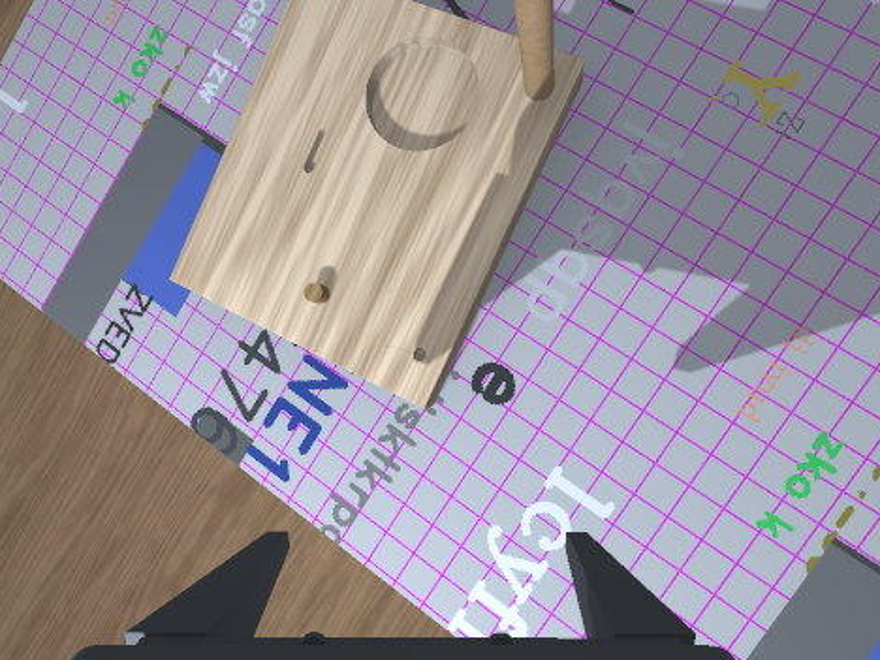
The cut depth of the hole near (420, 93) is 0.7 cm.
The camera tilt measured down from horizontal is 76°.
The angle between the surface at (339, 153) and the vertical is 90°.
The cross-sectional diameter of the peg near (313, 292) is 0.8 cm.
